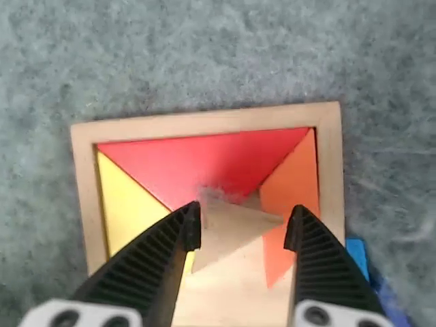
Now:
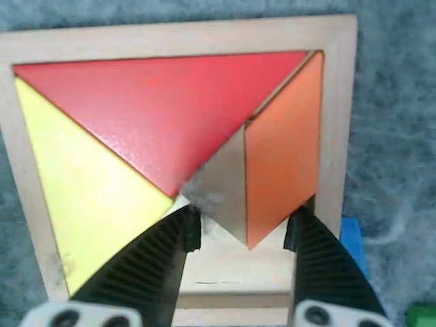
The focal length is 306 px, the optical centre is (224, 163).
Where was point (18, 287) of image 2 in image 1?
hidden
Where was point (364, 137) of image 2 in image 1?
[387, 156]
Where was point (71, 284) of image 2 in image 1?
hidden
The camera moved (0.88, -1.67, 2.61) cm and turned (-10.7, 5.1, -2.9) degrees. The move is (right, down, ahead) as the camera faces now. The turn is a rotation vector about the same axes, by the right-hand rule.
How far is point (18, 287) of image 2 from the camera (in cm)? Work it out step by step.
In image 1: hidden, so can't triangulate
Depth ≈ 14.9 cm
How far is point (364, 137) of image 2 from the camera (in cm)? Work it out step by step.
In image 1: (387, 156)
Lens distortion: small
Corrected for the turn = (387, 156) rotated by (10.7, -5.1, 2.9) degrees = (358, 107)
Parallax in y = 107 − 137 = -30 px
Pixels from centre = 107 − 163 = -56 px
Depth = (focal length × move down − pixels from centre × move ahead) / parallax = (306 × (-1.67) − (-56) × 2.61) / (-30) = (-511.02 − (-146.16)) / (-30) = -364.86 / (-30) = 12.2 cm
